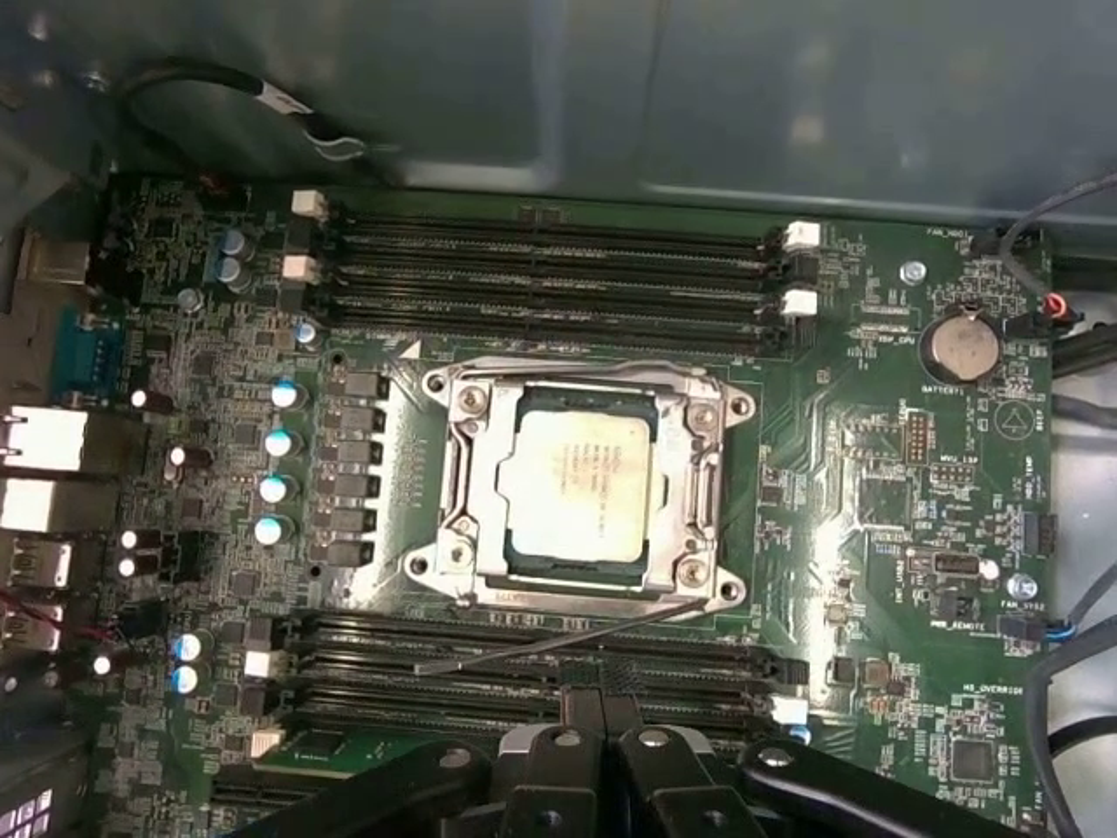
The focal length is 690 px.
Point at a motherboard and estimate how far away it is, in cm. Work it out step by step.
Location: (456, 426)
Edge pixels: (118, 507), (1048, 501)
Size in the image = sqrt((1048 - 118)^2 + (507 - 501)^2) = 930 px
Actual size: about 29.1 cm
Distance from the camera = focal length * actual size / size in the image = 690 * 29.1 / 930 = 21.6 cm
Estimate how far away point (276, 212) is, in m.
0.226
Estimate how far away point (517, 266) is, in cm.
21.9
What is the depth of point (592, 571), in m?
0.209
